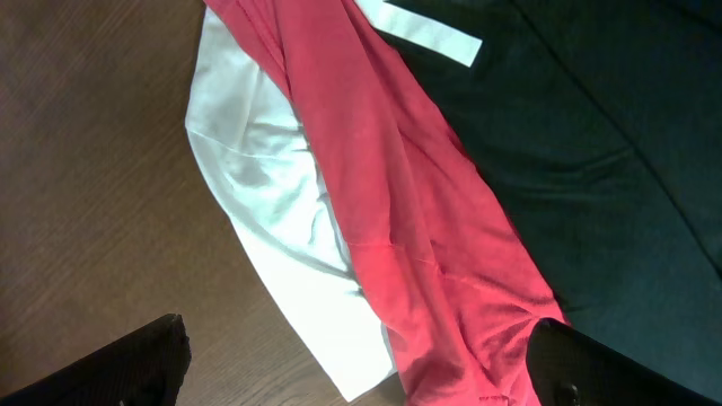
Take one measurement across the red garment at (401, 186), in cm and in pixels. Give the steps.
True span ≈ 8.5 cm
Endpoints: (337, 219), (464, 156)
Apparent span = √((464 - 337)² + (219 - 156)²) = 142 px
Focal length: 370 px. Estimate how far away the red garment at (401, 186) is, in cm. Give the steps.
Depth = focal length · true span / apparent span = 370 · 8.5 / 142 = 22.1 cm
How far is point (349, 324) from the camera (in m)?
0.249
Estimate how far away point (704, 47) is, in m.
0.187
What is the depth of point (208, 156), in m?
0.233
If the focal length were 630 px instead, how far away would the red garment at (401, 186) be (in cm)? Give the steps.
Depth = focal length · true span / apparent span = 630 · 8.5 / 142 = 37.7 cm
